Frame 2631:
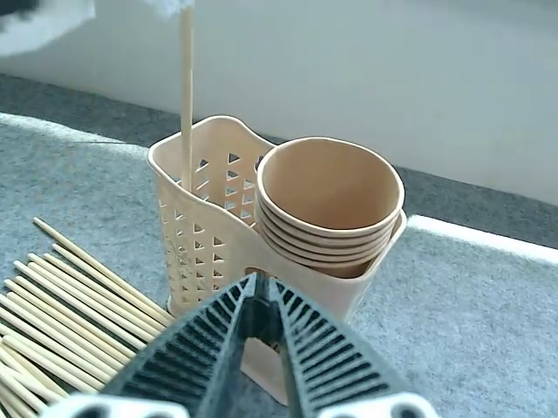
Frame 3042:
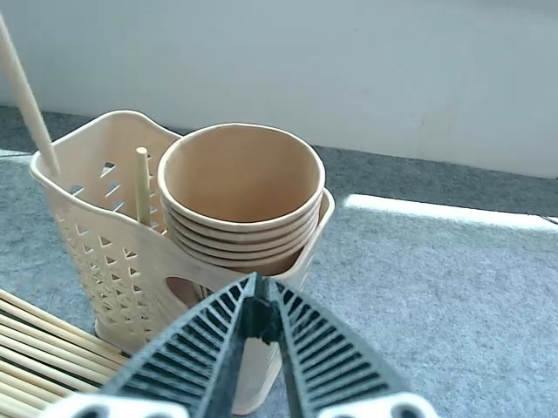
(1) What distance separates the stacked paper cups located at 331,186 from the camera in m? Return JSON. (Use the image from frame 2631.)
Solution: {"value_m": 0.235}
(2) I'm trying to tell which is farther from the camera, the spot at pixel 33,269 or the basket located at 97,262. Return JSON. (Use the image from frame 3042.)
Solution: {"value": "spot at pixel 33,269"}
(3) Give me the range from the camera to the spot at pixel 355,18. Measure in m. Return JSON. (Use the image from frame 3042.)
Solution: {"value_m": 0.427}
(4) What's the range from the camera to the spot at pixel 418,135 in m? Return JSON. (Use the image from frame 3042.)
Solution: {"value_m": 0.523}
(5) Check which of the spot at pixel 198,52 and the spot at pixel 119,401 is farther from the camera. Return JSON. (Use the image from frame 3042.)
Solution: {"value": "spot at pixel 198,52"}
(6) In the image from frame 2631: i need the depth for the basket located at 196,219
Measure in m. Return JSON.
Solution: {"value_m": 0.226}
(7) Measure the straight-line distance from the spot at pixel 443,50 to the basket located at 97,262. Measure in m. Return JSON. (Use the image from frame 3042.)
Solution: {"value_m": 0.419}
